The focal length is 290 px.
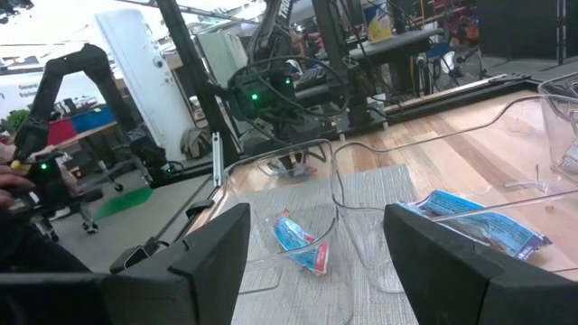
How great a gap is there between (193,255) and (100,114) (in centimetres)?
422.0

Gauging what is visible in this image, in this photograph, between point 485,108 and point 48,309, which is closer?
point 48,309

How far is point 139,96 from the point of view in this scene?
13.218ft

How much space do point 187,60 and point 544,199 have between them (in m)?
0.753

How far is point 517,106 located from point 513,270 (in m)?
0.690

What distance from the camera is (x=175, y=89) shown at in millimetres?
4369

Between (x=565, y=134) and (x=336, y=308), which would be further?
(x=565, y=134)

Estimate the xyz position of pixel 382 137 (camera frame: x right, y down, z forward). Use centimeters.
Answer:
(21.3, -6.1, 67.7)

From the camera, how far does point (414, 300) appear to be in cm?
8.6

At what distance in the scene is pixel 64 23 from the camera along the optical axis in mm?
3594

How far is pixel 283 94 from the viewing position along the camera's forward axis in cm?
51.4

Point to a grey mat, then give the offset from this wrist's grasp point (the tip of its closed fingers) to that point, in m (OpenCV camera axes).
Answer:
[298, 203], offset (0.005, 0.051, 0.413)

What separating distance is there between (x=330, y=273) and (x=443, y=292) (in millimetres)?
290

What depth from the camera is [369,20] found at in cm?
139.0

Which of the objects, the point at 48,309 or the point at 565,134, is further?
the point at 565,134

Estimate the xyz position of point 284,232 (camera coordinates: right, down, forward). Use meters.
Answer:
(-0.007, 0.098, 0.423)

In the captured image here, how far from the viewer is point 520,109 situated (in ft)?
1.885

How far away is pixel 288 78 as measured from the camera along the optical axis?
1.682 feet
